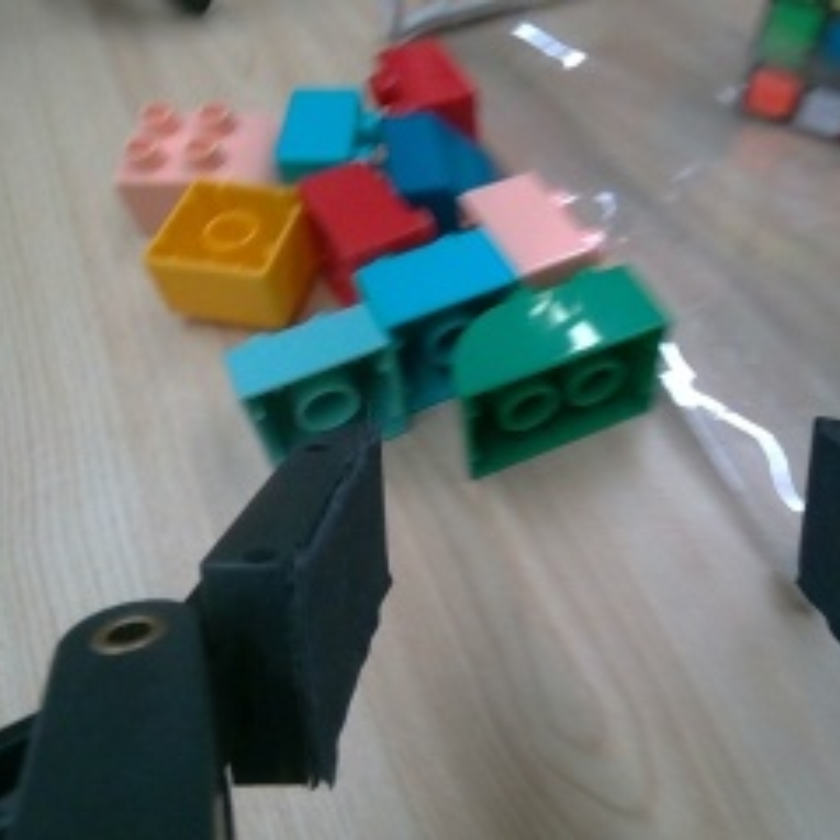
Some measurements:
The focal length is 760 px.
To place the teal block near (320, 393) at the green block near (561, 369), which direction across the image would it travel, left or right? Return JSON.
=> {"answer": "right"}
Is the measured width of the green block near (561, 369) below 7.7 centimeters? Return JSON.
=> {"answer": true}
